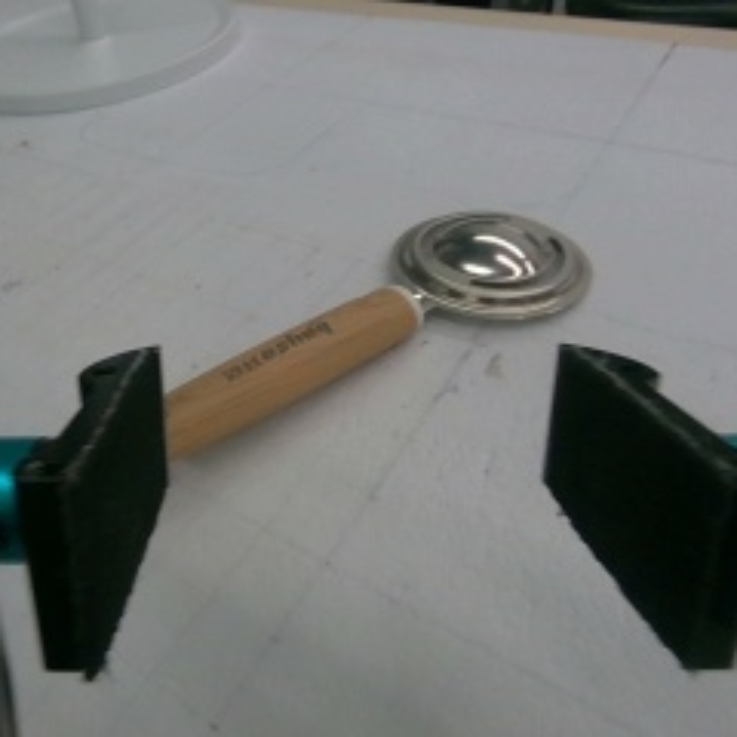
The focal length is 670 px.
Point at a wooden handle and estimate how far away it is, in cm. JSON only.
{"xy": [296, 360], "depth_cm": 20.3}
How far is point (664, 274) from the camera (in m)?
0.24
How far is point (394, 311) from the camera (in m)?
0.22
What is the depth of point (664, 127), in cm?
31.8
